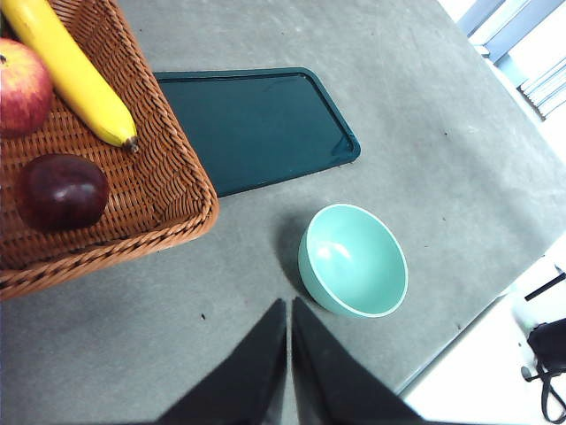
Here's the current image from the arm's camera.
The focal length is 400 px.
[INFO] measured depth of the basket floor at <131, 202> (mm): 364
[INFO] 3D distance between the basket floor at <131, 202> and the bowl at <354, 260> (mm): 245
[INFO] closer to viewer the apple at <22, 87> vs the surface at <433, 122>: apple at <22, 87>
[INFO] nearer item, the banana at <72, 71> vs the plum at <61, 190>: plum
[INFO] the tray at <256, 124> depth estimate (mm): 497
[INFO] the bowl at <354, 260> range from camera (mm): 459
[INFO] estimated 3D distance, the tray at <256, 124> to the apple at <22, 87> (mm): 254
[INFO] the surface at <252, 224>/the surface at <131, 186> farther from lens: surface at <252, 224>
